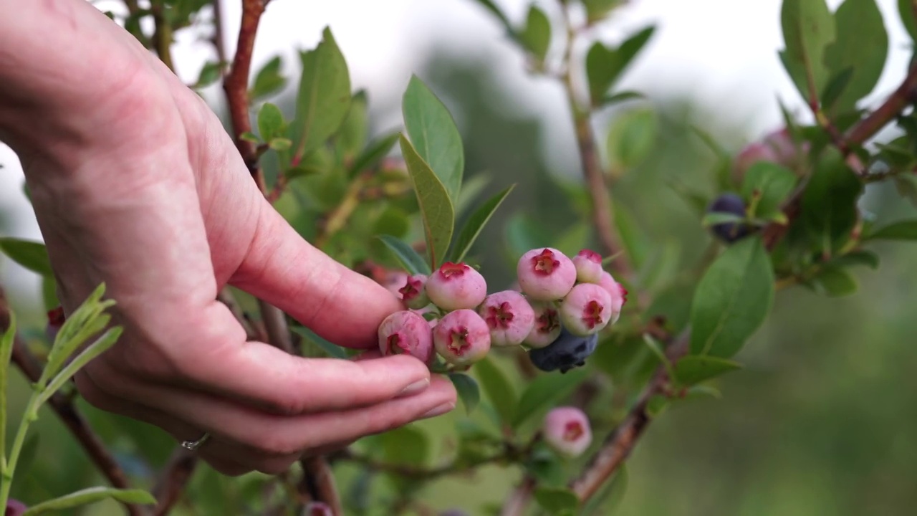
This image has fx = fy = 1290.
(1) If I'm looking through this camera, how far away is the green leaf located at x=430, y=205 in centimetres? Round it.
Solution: 28
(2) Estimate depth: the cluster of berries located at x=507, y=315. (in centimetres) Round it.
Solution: 27
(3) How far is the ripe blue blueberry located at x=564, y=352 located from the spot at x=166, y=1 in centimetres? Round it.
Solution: 14
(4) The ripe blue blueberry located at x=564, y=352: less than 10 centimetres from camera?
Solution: nope
